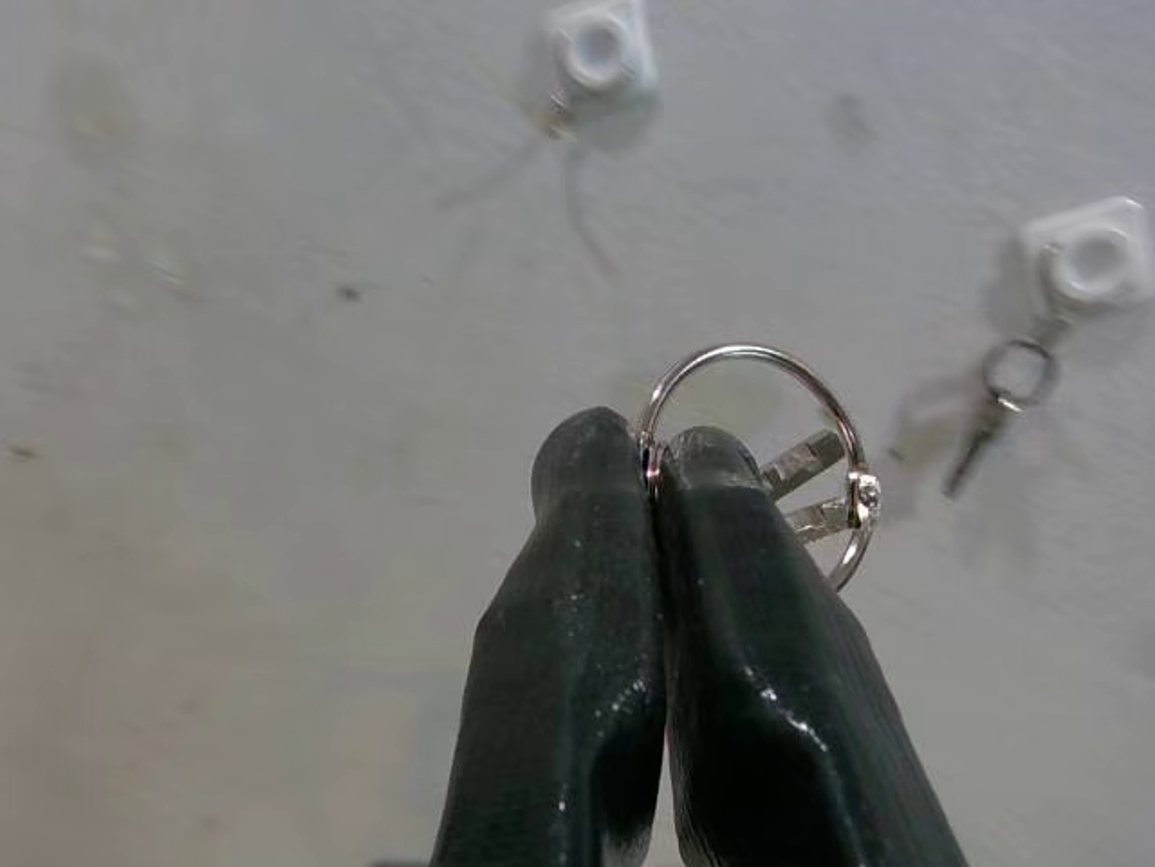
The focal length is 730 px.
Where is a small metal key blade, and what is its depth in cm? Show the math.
Pixel: (997, 410)
Opposite edges: (948, 477), (1007, 398)
Size in pixels = √((1007 - 948)² + (477 - 398)²) = 99 px
True size ≈ 4.3 cm
Distance = focal length × true size / size in pixels = 730 × 4.3 / 99 = 31.7 cm
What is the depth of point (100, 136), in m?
0.40
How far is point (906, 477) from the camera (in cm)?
33.9
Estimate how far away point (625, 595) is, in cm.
6.4
